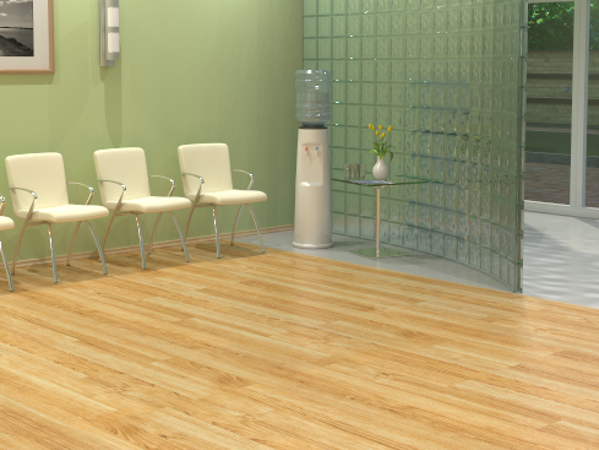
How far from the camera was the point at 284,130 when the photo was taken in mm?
10094

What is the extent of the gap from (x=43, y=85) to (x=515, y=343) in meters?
4.23

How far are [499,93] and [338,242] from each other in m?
2.40

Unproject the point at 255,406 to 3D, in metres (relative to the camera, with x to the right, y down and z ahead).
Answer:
(-0.20, 0.82, 5.01)

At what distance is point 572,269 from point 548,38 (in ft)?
12.2

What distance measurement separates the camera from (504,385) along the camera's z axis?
5.35 m

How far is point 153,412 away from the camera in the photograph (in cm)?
491

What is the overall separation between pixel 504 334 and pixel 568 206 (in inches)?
206

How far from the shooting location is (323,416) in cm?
488

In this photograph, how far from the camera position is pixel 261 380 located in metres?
5.41

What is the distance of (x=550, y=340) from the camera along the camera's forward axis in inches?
245

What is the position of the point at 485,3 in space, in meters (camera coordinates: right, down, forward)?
(1.37, -1.63, 7.91)

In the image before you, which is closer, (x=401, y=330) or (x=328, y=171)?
(x=401, y=330)

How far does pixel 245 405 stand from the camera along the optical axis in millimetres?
5025

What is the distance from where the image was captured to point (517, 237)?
7.43 metres

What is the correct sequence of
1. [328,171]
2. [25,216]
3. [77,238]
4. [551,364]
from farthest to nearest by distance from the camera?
[328,171] → [77,238] → [25,216] → [551,364]

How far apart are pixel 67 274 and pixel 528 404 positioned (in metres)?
4.14

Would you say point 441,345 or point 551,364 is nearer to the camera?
point 551,364

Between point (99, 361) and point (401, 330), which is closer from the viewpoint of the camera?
point (99, 361)

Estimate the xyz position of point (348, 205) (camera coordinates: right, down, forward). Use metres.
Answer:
(0.44, -0.18, 9.86)

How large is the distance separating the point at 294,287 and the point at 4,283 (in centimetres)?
207

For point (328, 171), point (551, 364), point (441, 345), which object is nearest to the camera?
point (551, 364)

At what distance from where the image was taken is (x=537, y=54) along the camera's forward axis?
11.4 metres
